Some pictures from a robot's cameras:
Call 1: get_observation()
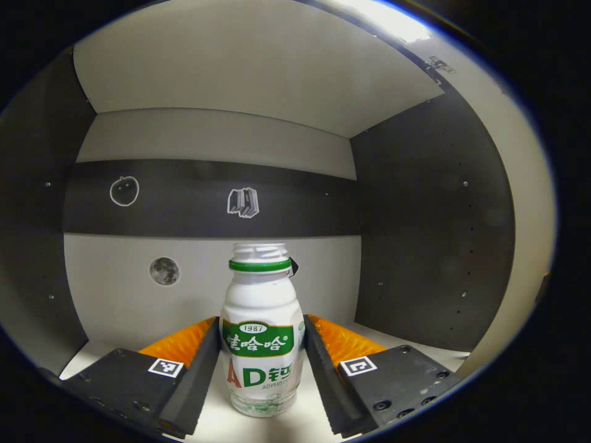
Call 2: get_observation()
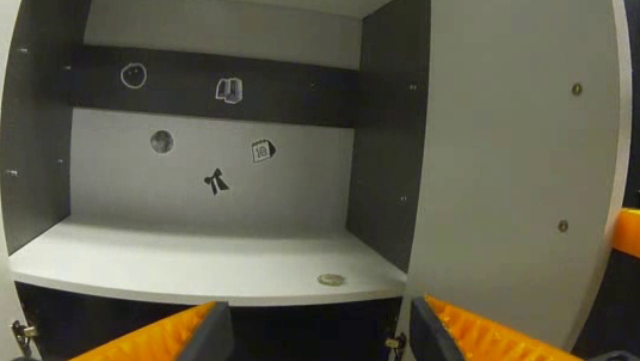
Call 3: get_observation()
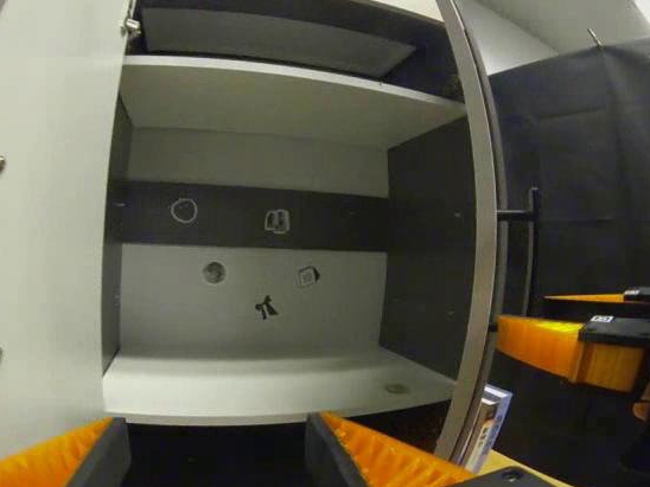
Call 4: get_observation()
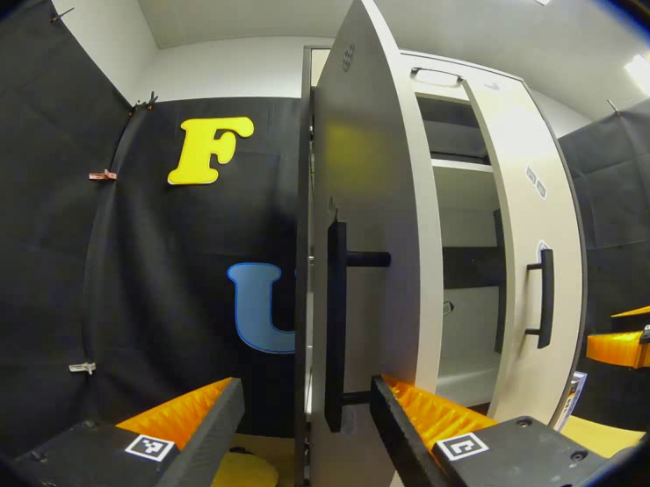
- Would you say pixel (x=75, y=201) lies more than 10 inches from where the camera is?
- yes
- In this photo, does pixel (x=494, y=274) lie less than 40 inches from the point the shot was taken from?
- yes
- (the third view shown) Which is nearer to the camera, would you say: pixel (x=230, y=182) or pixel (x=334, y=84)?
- pixel (x=334, y=84)
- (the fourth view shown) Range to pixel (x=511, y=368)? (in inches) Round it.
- 8 inches
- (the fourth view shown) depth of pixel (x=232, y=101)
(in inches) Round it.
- 38 inches
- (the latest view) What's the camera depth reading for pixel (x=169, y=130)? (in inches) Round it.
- 34 inches
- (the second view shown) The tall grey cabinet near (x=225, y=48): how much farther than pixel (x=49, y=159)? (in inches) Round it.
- 5 inches
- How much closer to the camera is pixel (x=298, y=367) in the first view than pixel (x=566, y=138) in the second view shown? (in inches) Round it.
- 5 inches
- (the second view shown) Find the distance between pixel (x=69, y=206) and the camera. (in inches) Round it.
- 22 inches
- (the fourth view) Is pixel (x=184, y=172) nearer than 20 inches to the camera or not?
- no
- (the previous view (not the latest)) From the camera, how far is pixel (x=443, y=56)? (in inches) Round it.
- 22 inches
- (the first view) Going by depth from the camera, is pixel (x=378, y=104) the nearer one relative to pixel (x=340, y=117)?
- yes
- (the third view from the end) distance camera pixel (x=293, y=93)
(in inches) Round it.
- 25 inches
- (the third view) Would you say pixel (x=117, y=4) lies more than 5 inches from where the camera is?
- yes
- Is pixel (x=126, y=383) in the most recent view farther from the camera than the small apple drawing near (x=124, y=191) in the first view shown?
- yes
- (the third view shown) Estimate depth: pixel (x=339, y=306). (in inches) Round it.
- 29 inches
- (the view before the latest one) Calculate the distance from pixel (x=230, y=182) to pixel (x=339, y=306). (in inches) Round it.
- 13 inches
